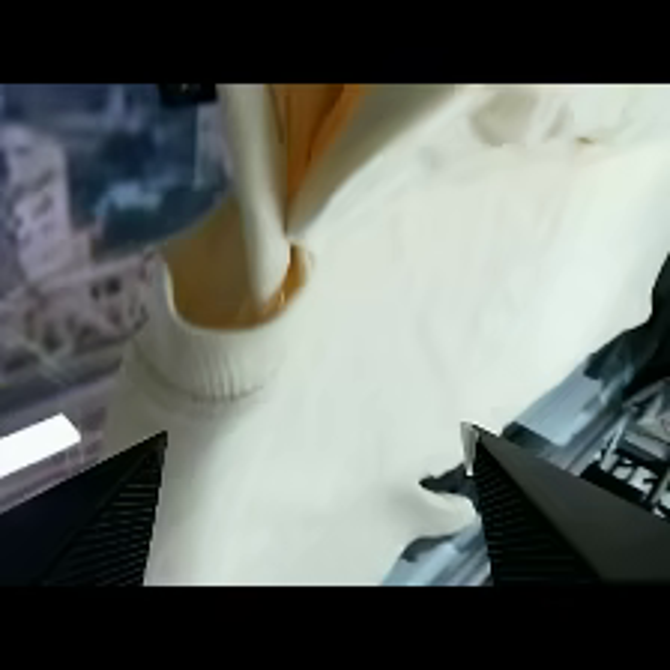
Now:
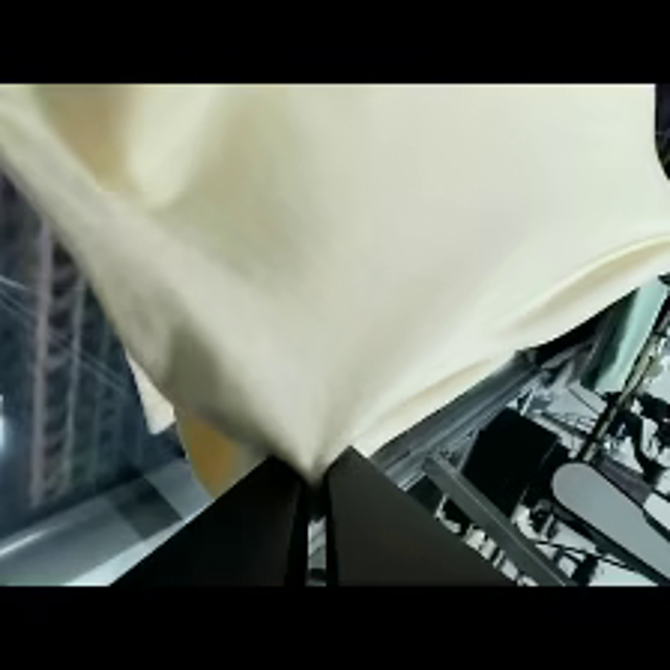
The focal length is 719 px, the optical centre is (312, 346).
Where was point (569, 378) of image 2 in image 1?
[659, 410]
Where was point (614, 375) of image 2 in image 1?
out of view
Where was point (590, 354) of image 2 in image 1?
out of view
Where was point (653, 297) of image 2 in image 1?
out of view
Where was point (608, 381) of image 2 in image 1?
out of view
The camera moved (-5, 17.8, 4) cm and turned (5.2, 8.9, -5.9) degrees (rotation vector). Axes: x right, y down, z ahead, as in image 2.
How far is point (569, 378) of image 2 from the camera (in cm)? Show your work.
In image 1: (659, 410)
Lens distortion: small
Without the rotation = (659, 410) rotated by (-5.2, -8.9, 5.9) degrees = (523, 499)
Shift in y = 499 - 378 = 121 px
Pixels from centre = 499 - 346 = 153 px
Depth = (focal length * move down - pixels from centre * move ahead) / shift = (719 * 17.8 - 153 * 4) / 121 = (12798.2 - 612) / 121 = 12186.2 / 121 = 100.7 cm
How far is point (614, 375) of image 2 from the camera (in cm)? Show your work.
In image 1: out of view, so can't triangulate
Depth: about 98.7 cm
